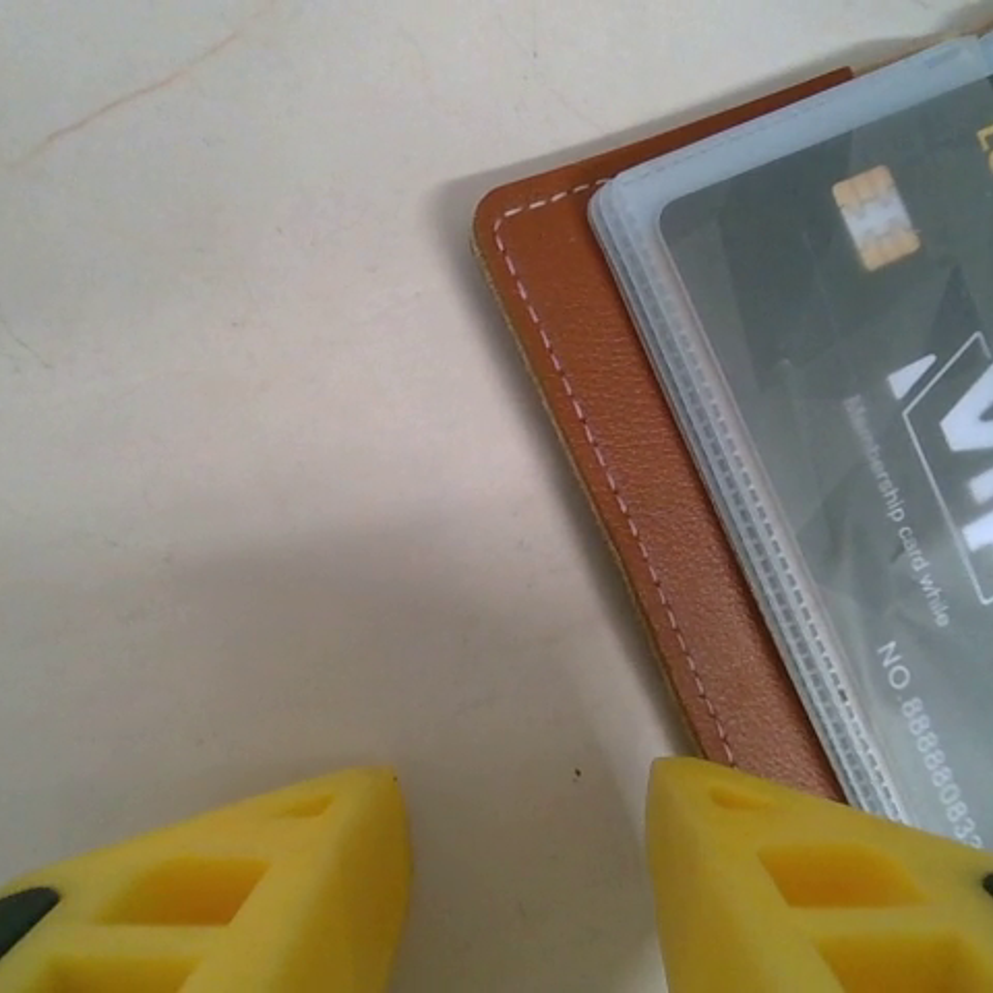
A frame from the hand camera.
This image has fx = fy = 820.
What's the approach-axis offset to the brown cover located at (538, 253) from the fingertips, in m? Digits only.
0.03
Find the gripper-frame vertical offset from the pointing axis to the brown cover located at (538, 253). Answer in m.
up 0.06
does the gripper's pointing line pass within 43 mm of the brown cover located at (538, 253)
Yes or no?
No
